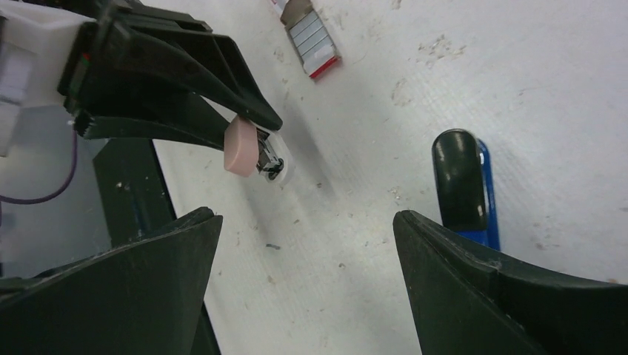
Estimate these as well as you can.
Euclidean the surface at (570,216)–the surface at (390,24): 0.213 m
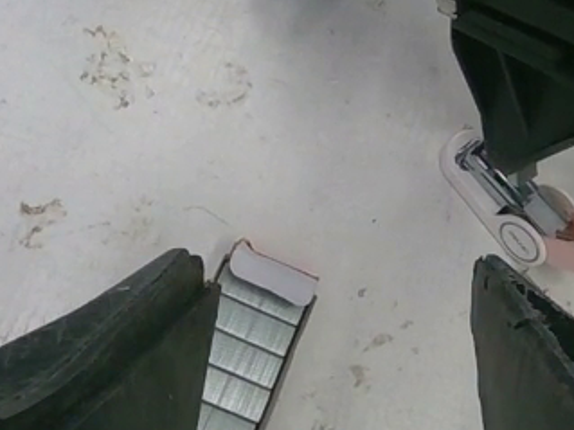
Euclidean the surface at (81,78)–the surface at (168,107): 0.036 m
